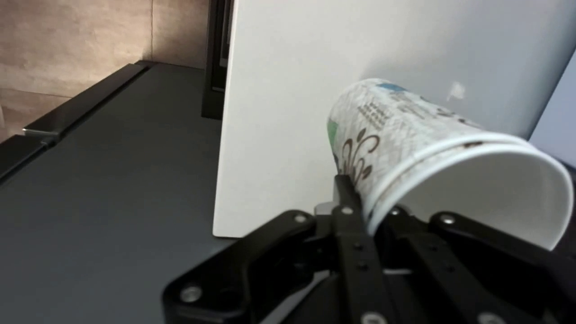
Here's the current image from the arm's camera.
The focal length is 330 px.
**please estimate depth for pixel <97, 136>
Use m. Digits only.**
0.549

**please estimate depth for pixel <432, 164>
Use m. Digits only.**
0.121

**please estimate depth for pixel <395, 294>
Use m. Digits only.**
0.088

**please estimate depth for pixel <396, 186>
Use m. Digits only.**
0.124

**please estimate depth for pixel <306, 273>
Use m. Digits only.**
0.124

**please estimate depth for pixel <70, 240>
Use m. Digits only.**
0.332

